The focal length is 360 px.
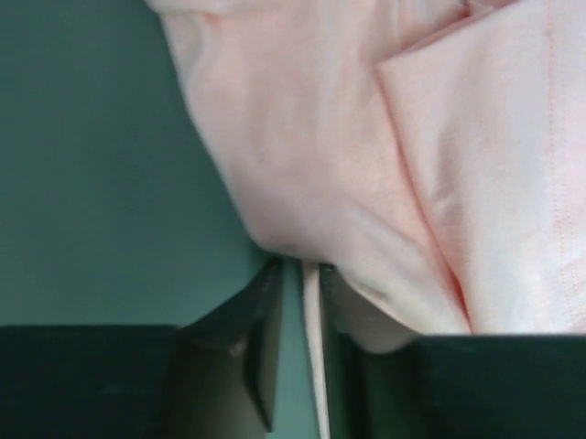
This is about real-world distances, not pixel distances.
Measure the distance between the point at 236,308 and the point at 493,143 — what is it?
12.1cm

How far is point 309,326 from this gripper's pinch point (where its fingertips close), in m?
0.030

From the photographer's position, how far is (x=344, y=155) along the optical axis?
137 millimetres

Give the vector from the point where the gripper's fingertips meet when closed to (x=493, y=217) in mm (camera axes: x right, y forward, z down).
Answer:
(83, 3, -20)

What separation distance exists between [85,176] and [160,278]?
0.151 ft

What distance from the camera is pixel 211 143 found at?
0.127 meters

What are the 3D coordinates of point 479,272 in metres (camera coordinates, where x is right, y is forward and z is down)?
(0.081, 0.158, 0.023)

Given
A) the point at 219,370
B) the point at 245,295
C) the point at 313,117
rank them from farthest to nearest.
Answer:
the point at 313,117
the point at 245,295
the point at 219,370

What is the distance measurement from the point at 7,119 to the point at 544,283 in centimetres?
22.7

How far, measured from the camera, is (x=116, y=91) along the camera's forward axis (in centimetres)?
11.7

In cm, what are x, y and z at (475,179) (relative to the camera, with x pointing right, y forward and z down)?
(7.3, 14.6, -1.7)

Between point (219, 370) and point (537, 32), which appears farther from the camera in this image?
point (537, 32)

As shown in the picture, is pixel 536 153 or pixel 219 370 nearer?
pixel 219 370

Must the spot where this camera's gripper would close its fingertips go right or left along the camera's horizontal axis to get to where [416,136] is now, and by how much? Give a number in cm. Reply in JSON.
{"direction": "right", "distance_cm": 4.6}

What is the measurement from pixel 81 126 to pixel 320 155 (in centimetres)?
8.3

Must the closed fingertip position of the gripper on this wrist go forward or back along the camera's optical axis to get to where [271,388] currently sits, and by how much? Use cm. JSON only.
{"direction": "back", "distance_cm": 3.8}

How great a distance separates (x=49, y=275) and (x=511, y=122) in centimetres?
18.7

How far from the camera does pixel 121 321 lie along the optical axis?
0.141 m

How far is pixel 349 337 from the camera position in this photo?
71 mm

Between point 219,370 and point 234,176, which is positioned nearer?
point 219,370

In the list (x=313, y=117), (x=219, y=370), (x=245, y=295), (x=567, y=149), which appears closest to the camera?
(x=219, y=370)

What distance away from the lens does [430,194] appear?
14.9 centimetres

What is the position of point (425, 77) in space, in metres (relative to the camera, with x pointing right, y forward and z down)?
(0.048, 0.134, -0.054)

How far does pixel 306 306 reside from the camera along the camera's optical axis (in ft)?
0.519

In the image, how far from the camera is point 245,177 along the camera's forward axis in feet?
0.437

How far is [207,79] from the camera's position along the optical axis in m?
0.119

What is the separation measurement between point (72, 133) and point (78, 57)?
24 mm
